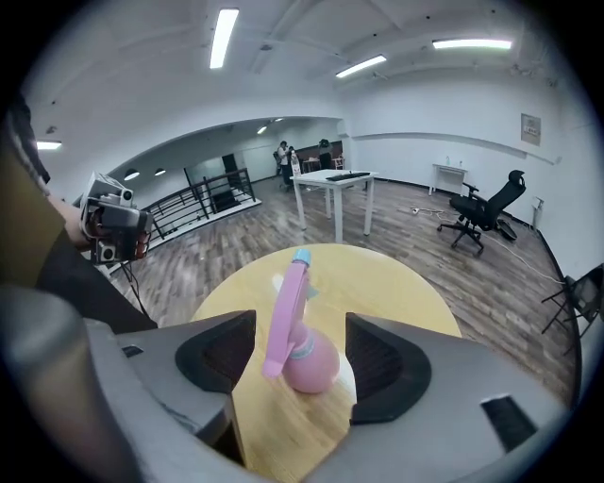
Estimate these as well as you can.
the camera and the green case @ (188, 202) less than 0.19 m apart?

I can't see the green case here.

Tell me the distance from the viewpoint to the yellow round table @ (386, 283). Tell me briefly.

The camera is 0.33 m from the yellow round table @ (386, 283).

